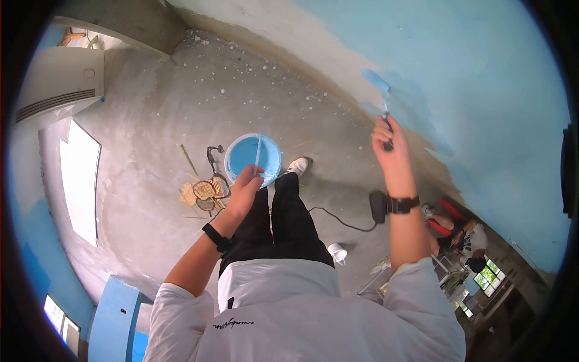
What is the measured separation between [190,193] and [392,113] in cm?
128.8

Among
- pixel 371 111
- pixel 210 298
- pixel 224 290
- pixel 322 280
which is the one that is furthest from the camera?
pixel 371 111

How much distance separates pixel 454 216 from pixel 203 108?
8.944ft

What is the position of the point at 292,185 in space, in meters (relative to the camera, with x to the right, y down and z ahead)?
(0.003, 0.077, 1.070)

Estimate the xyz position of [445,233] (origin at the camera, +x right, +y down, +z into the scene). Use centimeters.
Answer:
(182.9, 73.0, 156.4)

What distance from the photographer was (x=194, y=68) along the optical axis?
0.852 metres

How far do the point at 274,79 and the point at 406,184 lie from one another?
948mm

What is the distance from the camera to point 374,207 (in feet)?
1.153

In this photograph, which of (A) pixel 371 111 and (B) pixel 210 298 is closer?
(B) pixel 210 298

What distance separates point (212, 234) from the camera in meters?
0.352

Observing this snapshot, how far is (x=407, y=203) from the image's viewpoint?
32.1cm

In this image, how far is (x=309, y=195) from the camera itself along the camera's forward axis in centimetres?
137.1

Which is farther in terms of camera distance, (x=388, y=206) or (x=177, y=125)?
(x=177, y=125)

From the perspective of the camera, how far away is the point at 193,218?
1218mm

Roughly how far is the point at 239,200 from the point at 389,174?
0.322m

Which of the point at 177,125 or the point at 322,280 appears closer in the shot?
the point at 322,280

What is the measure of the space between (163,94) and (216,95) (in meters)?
0.350

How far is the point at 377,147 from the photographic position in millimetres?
369

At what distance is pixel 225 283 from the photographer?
452 millimetres

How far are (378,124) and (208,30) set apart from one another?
3.455 feet

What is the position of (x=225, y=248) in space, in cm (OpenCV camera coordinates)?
(-14.7, 16.9, 36.8)

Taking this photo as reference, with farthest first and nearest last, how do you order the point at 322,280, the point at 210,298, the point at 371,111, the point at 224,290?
the point at 371,111, the point at 322,280, the point at 224,290, the point at 210,298

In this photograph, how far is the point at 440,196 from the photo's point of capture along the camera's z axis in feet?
6.032
